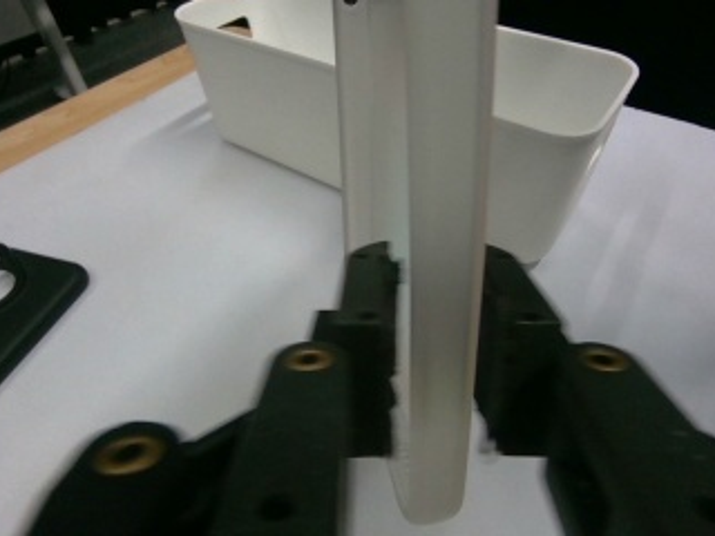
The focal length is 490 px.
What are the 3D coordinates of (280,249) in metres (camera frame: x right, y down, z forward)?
(-0.047, -0.012, 0.303)

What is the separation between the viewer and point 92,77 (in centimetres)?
184.5

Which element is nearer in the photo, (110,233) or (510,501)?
(510,501)

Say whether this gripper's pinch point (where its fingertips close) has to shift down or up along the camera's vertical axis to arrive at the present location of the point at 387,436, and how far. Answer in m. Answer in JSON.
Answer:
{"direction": "down", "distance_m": 0.020}

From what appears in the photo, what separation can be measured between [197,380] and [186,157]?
0.647 feet

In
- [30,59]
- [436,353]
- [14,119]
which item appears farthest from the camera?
[30,59]

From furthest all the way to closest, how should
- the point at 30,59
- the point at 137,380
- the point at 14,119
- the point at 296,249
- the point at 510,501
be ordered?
1. the point at 30,59
2. the point at 14,119
3. the point at 296,249
4. the point at 137,380
5. the point at 510,501

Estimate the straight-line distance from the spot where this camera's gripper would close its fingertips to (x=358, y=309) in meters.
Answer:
0.03

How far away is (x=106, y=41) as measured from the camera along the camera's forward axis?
6.732ft

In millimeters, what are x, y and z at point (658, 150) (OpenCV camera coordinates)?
(231, -90, 359)

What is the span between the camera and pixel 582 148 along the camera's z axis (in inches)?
8.44

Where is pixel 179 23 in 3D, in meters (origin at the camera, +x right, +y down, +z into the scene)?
(-0.112, -0.155, 0.312)

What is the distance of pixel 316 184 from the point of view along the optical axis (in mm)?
344

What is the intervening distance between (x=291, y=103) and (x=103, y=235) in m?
0.15

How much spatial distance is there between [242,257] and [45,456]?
0.14 m

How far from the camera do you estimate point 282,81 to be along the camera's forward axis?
29.3 cm

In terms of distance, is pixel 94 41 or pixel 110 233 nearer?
pixel 110 233

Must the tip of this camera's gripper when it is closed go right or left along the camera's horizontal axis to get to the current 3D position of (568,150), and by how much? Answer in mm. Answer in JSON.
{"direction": "right", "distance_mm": 80}

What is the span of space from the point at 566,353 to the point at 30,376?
10.45 inches

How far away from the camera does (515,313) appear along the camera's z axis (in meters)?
0.08

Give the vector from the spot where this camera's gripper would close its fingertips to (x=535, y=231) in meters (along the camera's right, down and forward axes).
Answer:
(0.080, -0.027, 0.143)

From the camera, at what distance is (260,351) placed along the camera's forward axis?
25.3 cm

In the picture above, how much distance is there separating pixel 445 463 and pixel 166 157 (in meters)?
0.36

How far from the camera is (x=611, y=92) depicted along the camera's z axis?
10.60 inches

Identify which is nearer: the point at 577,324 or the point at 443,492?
the point at 443,492

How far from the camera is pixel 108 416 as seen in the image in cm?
23.2

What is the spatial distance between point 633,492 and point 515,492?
0.17m
